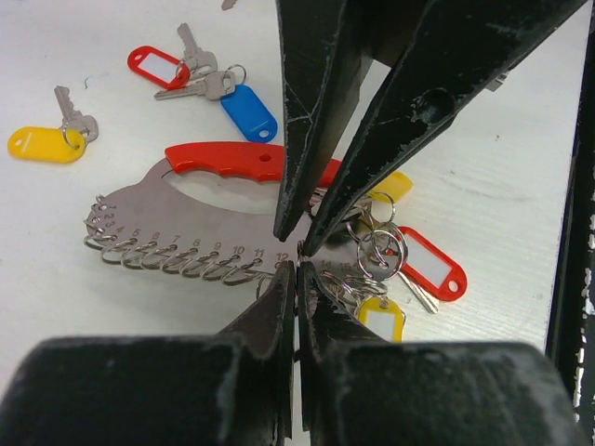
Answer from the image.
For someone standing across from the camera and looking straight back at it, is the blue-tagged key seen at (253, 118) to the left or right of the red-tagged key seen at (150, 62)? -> left
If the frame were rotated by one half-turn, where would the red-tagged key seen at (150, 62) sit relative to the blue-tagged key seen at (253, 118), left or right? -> right
